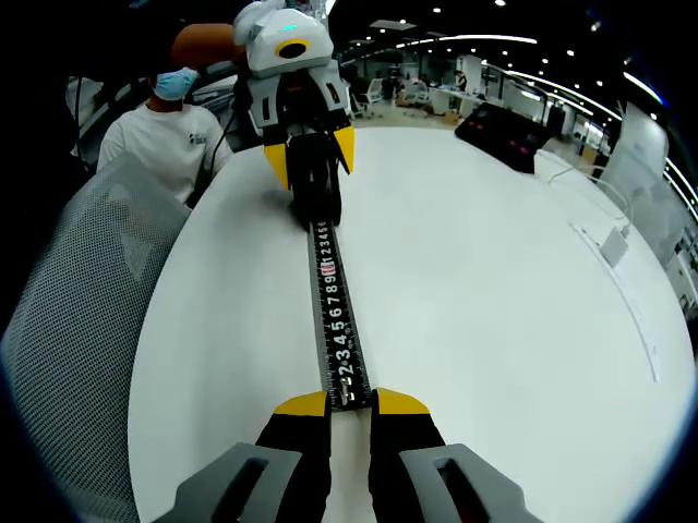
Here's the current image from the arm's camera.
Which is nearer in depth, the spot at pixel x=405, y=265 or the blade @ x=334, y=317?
The blade @ x=334, y=317.
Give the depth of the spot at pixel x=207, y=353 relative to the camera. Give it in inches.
5.8 in.
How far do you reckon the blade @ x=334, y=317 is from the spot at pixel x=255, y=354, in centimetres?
6.2 cm.
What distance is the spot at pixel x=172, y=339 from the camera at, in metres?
0.154 m.
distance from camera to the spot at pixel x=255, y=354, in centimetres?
14.7 cm.
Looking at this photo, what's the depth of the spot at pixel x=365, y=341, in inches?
5.8 in.
